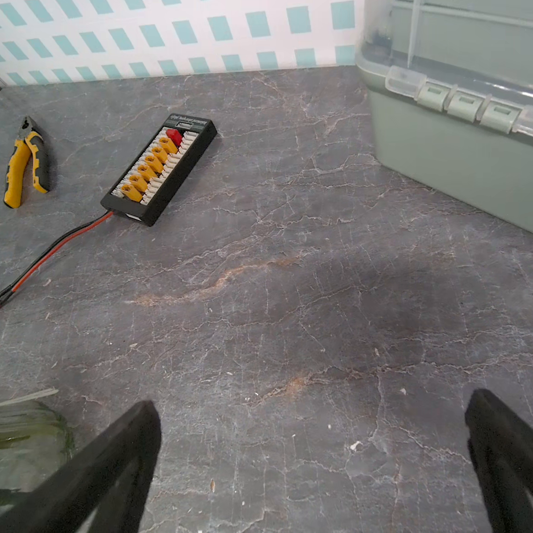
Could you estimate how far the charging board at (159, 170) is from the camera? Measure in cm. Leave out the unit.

36.4

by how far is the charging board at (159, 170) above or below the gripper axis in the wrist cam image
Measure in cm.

up by 0.2

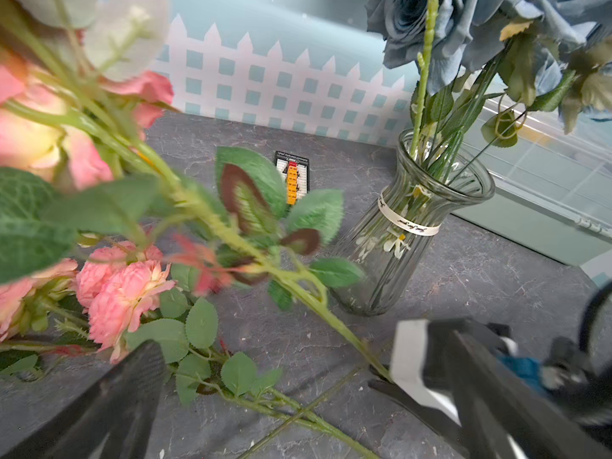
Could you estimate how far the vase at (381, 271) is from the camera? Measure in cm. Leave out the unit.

32.1

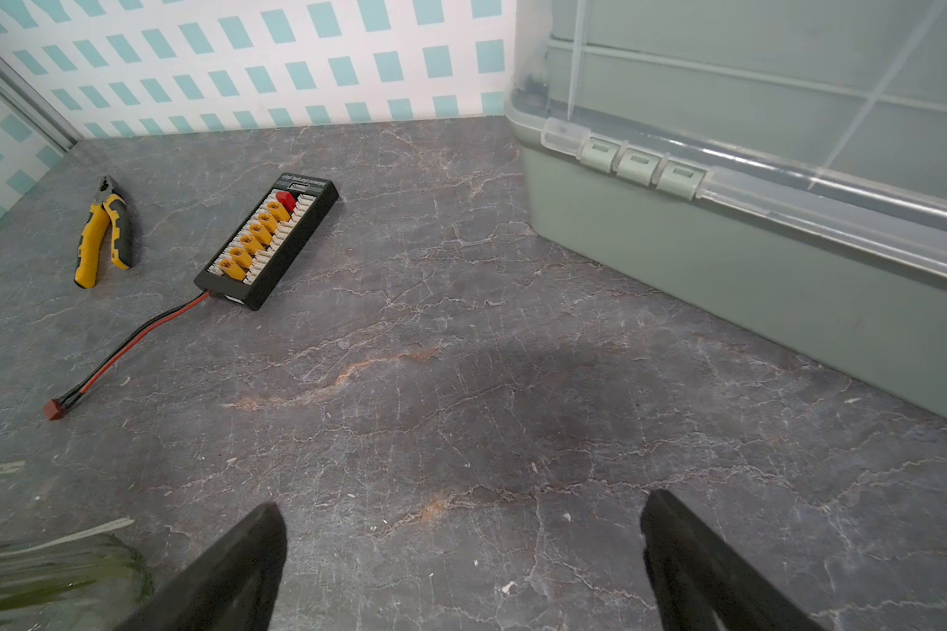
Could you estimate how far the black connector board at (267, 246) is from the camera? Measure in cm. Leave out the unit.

35.7

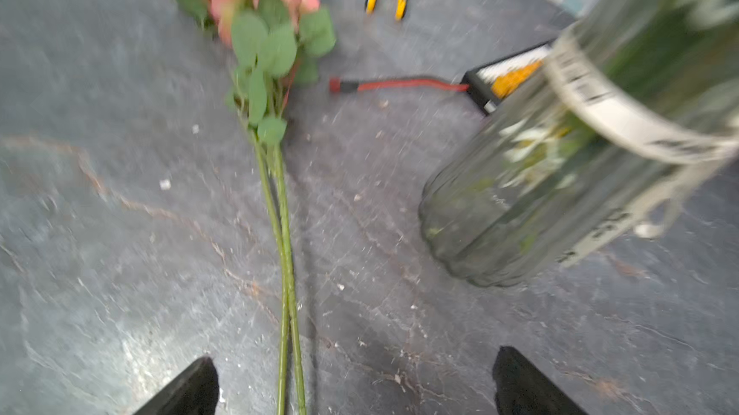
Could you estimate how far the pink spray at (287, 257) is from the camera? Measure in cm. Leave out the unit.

22.3

